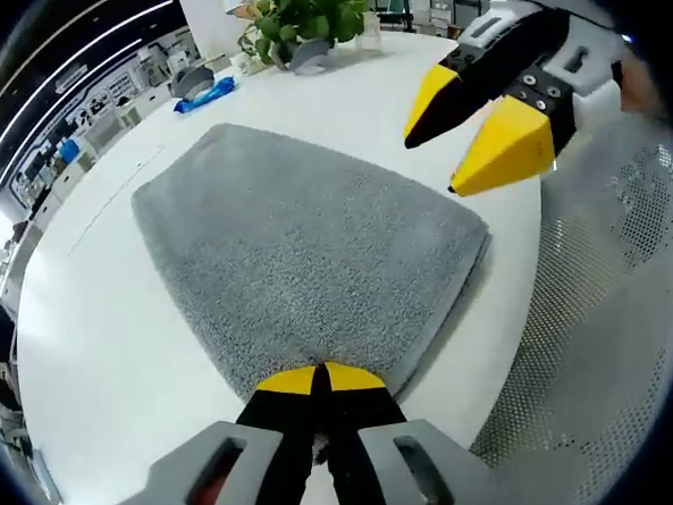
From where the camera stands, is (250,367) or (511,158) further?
(250,367)

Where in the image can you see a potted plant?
(304, 8)

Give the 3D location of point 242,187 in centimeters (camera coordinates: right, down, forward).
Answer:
(-7.7, -5.4, 18.3)

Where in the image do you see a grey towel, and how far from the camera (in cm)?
[304, 241], 15.2 cm

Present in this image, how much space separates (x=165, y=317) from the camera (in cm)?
14.8

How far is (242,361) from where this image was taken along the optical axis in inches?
4.48

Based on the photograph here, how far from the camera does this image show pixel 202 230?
16.4 cm

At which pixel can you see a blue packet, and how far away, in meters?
[202, 93], 0.437 meters

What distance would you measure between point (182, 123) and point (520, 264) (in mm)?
632

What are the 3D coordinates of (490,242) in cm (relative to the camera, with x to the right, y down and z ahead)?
(11.4, -0.8, 15.1)

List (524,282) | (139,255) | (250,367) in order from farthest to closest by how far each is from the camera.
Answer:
(139,255) > (524,282) > (250,367)

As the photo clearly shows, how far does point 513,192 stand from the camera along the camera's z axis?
0.18 metres

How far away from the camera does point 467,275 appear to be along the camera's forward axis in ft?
0.43

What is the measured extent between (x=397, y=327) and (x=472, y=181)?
3.22 inches

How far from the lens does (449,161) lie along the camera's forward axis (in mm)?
205

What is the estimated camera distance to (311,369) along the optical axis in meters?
0.10

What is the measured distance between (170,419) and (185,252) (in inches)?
4.93

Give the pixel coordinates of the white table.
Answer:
(100,343)

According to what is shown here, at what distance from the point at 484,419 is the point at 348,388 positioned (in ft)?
0.30

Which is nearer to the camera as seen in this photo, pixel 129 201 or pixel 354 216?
pixel 354 216

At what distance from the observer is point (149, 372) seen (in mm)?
124
